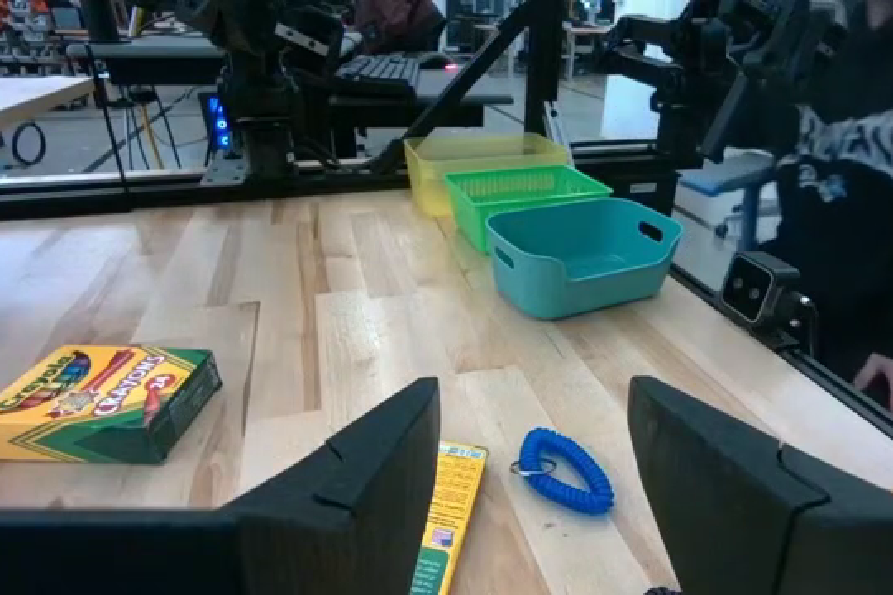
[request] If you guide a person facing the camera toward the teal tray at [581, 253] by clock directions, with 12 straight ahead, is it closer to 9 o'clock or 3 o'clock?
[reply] 9 o'clock.
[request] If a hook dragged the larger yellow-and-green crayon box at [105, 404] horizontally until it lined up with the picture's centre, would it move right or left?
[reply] Right.
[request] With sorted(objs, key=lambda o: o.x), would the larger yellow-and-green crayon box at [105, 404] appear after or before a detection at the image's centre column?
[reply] Before.
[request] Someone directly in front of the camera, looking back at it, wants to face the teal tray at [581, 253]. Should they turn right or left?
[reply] Left.
